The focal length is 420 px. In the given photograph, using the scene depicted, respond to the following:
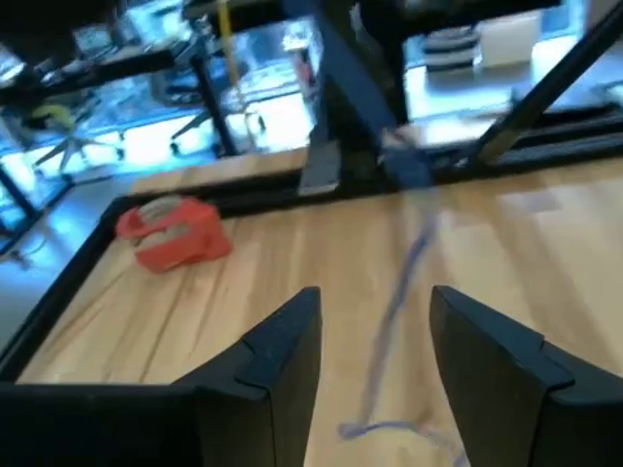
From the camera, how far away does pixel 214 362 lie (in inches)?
2.65

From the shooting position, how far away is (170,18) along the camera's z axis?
74.33 inches

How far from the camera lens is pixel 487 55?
9.153ft

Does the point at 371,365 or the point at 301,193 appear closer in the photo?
the point at 371,365

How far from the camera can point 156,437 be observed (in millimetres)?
37

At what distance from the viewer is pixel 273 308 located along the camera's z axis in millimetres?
421

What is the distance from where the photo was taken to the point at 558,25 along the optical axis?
2766 millimetres

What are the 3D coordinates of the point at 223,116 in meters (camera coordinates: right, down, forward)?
(-0.473, -0.637, 2.303)

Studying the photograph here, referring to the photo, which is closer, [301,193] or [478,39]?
[301,193]

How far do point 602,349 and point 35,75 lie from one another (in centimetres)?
225.1

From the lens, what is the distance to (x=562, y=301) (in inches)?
13.43

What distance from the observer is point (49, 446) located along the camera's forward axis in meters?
0.038

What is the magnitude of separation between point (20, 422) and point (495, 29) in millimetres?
3217

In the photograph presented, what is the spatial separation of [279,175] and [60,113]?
3002 millimetres

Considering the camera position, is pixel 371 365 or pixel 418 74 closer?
pixel 371 365

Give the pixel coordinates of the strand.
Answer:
(399, 292)

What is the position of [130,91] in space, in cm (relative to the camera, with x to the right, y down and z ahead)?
(-136.6, -107.5, 322.5)

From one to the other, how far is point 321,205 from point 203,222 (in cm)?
15.2
